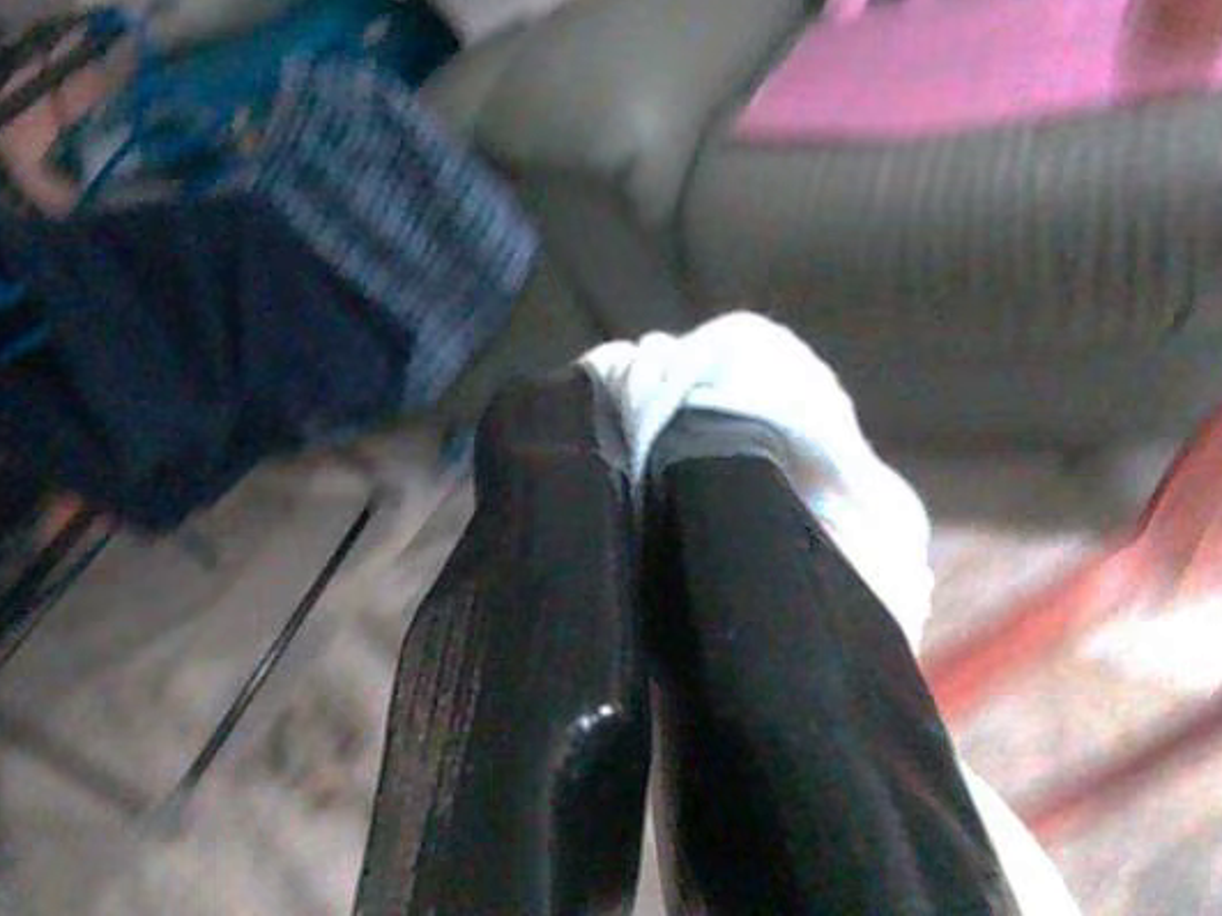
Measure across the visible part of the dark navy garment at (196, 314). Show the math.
True size ≈ 30.5 cm
Edges: (47, 473), (284, 222)
Apparent size = √((284 − 47)² + (473 − 222)²) = 345 px
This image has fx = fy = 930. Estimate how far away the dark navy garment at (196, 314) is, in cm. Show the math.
Depth = focal length × true size ÷ apparent size = 930 × 30.5 ÷ 345 = 82.2 cm
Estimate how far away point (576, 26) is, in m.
1.036
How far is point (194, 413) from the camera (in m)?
0.800
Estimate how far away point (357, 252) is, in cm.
91.5
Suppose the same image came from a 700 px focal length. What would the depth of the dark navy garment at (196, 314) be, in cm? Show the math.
Depth = focal length × true size ÷ apparent size = 700 × 30.5 ÷ 345 = 61.9 cm
